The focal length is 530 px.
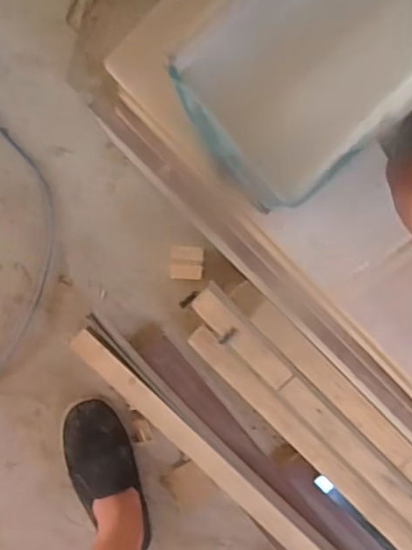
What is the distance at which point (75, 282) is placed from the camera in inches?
32.83

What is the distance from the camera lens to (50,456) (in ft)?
2.79

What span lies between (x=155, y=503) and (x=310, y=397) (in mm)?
323

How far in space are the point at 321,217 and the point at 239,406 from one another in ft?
1.62

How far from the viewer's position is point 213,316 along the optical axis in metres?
0.76

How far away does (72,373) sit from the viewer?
0.84m

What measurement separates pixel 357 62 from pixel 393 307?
216 millimetres

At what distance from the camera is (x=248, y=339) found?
0.77 meters

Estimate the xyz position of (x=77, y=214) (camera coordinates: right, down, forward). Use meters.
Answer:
(-0.201, -0.094, 0.832)

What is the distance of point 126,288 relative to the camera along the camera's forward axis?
2.739 ft

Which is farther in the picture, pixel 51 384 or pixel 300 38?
pixel 51 384

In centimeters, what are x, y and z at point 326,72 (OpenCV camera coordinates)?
(6.4, -10.9, 29.4)

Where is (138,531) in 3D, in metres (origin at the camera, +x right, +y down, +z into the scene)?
(-0.098, 0.371, 0.757)

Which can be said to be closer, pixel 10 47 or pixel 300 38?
pixel 300 38

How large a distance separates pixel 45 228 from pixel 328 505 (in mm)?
634

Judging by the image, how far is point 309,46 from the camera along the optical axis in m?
0.29

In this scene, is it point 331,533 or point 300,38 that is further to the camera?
point 331,533

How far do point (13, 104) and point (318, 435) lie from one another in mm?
679

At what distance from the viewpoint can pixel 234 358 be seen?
78.2cm

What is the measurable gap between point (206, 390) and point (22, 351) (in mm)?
300

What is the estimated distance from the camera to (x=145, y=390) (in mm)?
812
